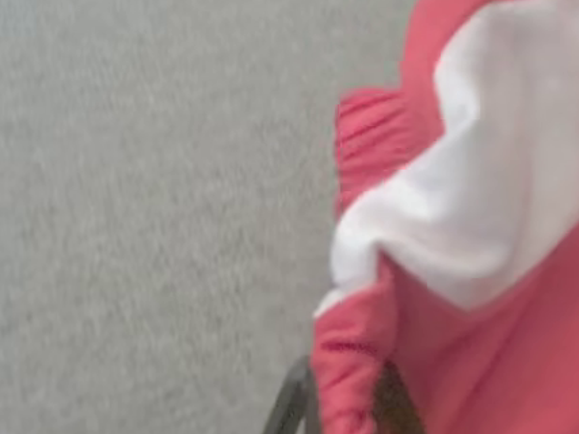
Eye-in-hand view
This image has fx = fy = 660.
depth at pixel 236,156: 7.5 inches
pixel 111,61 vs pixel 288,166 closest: Pixel 288,166
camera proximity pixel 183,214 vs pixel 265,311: Pixel 265,311
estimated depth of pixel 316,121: 7.8 inches
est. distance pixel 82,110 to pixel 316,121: 3.0 inches
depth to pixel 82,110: 8.6 inches
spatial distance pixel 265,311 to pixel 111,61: 5.0 inches
